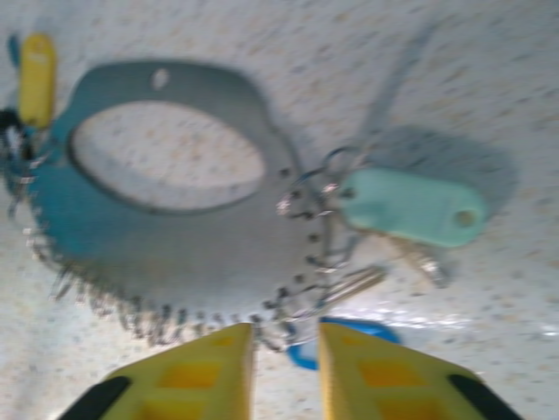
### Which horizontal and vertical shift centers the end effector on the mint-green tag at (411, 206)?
Right 44 mm, up 22 mm

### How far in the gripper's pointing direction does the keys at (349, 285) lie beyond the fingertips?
41 mm

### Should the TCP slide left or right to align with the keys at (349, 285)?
Right

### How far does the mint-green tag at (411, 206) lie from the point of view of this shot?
118 mm

